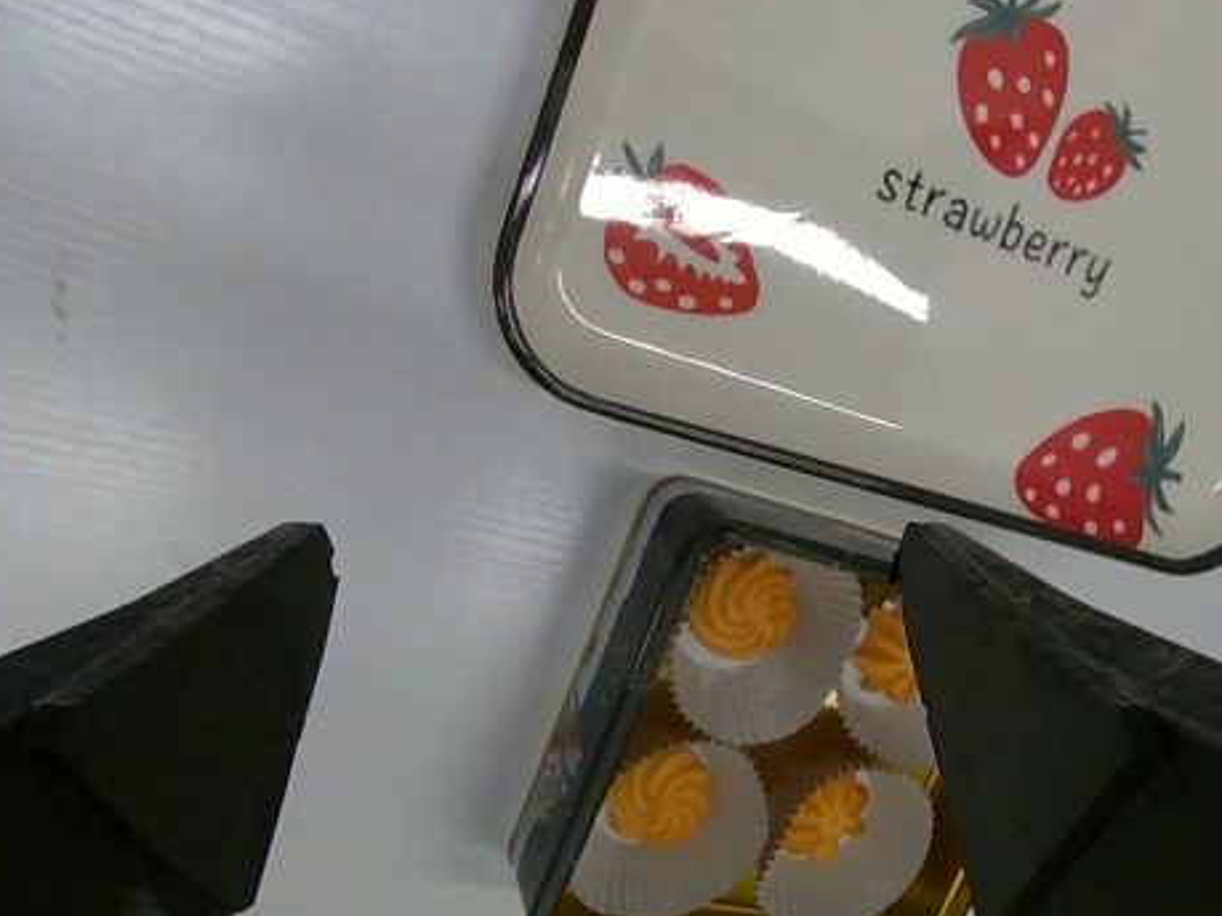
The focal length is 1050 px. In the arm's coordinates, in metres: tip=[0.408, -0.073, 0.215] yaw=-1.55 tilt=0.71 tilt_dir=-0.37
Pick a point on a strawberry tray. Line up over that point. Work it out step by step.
Strawberry tray: at (994, 121)
Going straight down, the gripper lands at: (446, 337)
Error right in the image ≈ 0.194 m
Error up in the image ≈ 0.068 m
Image right, in the arm's axes = (cos(yaw), sin(yaw)) = (cos(-1.55), sin(-1.55)) = (0.021, -1.000)
Image up, in the arm's axes = (-sin(yaw), cos(yaw)) = (1.000, 0.021)
Move = error right × image right + error up × image up = 0.194 × (0.021, -1.000) + 0.068 × (1.000, 0.021) = (0.072, -0.193) m
Target = tip + move = (0.408, -0.073) + (0.072, -0.193) = (0.480, -0.266) m
Distance to move = √(0.072² + (-0.193)²) = 0.206 m
Lined up already (within 0.02 m)? 0.206 ≥ 0.02, so no
